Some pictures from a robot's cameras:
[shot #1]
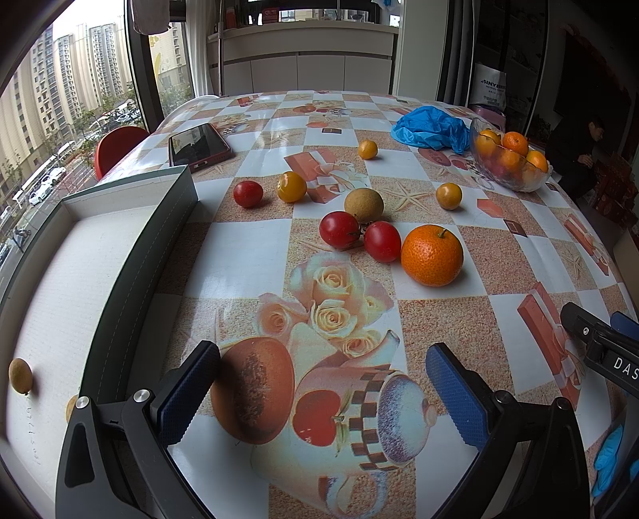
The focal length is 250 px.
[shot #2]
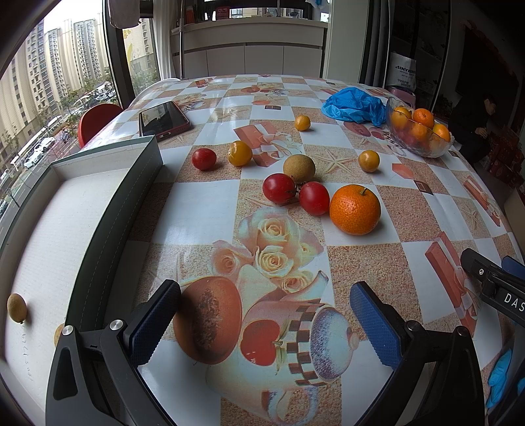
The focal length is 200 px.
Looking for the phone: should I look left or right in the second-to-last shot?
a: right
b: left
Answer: b: left
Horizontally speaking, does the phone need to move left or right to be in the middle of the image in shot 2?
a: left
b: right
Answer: b: right
